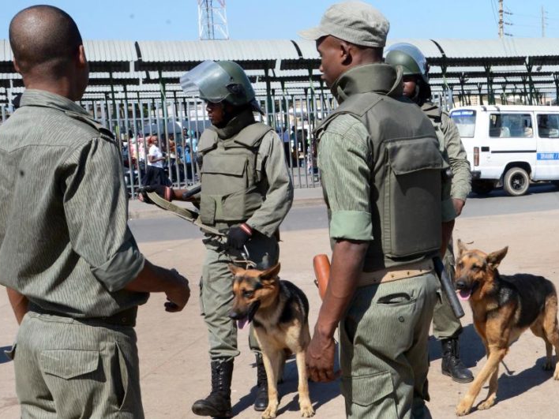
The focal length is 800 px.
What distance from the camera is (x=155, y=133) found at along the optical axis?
20.5 m

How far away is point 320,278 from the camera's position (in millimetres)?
2957

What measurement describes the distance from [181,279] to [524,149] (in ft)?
53.6

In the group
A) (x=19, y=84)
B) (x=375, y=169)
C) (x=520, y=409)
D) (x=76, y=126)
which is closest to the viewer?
(x=76, y=126)

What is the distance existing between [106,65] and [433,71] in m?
13.2

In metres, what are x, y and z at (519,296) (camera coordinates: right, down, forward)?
(1.48, 0.54, 4.98)

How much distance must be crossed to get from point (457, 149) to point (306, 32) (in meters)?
2.61

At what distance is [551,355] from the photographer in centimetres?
548

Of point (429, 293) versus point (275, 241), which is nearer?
point (429, 293)

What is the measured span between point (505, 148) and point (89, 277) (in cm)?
1633

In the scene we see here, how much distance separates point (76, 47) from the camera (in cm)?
248

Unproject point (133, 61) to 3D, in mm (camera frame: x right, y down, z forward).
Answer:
(-3894, -3926, 21350)

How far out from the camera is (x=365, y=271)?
2832mm

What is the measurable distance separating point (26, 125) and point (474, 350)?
14.7 ft

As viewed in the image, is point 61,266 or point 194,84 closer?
point 61,266

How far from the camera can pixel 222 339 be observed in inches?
193

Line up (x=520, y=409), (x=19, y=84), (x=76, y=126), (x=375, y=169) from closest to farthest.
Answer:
(x=76, y=126) < (x=375, y=169) < (x=520, y=409) < (x=19, y=84)

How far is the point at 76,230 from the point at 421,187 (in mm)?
1243

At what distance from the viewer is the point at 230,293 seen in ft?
16.1

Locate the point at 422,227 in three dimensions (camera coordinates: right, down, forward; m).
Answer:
(0.51, 0.07, 2.89)

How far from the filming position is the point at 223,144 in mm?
5016

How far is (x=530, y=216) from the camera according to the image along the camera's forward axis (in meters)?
13.9
